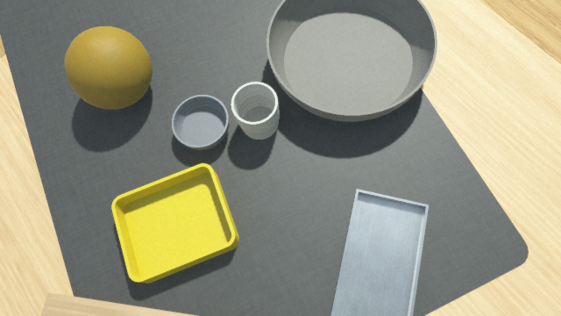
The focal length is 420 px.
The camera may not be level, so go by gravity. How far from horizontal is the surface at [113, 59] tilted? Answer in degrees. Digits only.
36
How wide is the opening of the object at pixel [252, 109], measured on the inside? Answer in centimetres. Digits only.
3.5
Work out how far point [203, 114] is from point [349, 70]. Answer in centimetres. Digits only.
14.2
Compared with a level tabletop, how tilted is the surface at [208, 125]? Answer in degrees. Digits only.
0
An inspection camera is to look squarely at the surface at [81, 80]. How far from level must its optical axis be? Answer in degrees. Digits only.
41
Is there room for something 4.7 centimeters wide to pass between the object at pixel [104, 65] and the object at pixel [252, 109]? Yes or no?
yes
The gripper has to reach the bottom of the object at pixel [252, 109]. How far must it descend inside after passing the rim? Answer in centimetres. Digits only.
3.8
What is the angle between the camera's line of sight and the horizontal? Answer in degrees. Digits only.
70
